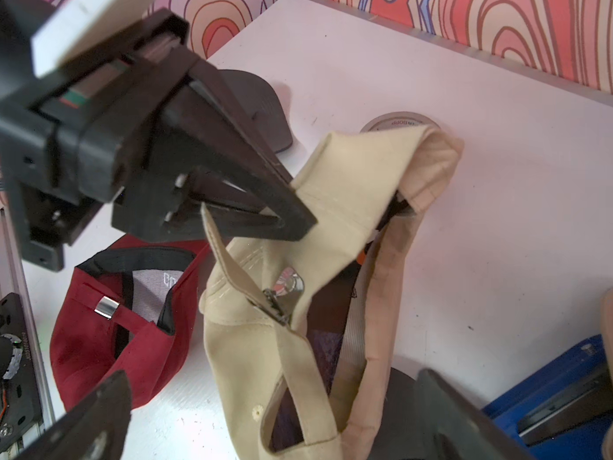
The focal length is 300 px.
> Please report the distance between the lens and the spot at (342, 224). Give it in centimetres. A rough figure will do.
13 centimetres.
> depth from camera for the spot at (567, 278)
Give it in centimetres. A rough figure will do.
Maybe 31 centimetres.
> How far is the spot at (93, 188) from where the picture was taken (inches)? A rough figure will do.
It's roughly 3 inches from the lens.
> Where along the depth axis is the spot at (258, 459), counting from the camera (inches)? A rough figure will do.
Around 7 inches.
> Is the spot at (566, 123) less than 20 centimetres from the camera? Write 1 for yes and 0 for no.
0
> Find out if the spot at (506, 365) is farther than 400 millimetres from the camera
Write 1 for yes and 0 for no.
0
